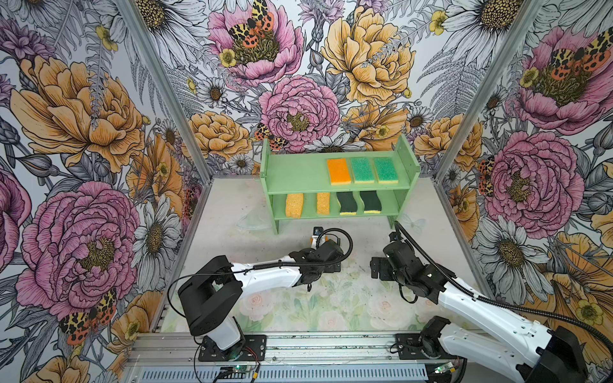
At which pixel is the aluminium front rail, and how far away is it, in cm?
(298, 347), 76.5 cm
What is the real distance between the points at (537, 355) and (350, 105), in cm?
90.5
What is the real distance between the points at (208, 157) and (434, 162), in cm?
113.7
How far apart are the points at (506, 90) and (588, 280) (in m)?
0.64
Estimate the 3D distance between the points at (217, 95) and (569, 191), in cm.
117.5
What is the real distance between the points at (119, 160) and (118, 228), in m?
0.20
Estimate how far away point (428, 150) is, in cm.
117.9
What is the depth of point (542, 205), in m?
0.72
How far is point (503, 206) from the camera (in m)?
0.86
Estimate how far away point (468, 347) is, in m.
0.57
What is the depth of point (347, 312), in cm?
82.1
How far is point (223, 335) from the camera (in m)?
0.59
